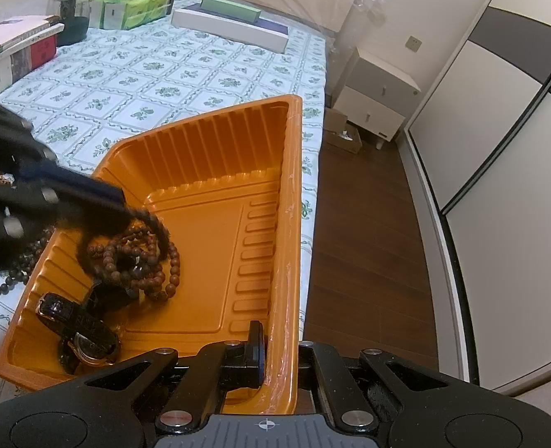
Figure out the depth difference between the wardrobe @ 515,175 and the closer dark wristwatch @ 76,333
Measure in inches. Just the number. 29.9
Work out how far pixel 187,343 is from the camera's viewpoint. Measure in inches. Just the number. 7.5
Is pixel 332,426 less than 1in from the camera? no
How far from the camera would you say the orange tray @ 225,258 is (inches)? Just the number. 9.3
What is the distance between the camera and the wooden floor @ 370,258 (inches)? Just the number. 46.6
The wooden floor @ 370,258 to pixel 111,324, how far (inches)? Just the number. 43.4
How far away from the viewer does the bed @ 168,72 sit (inches)? Just the number. 21.9
For this image, determine the depth of the beads @ 134,254. Measure in inches. Just the number. 8.6
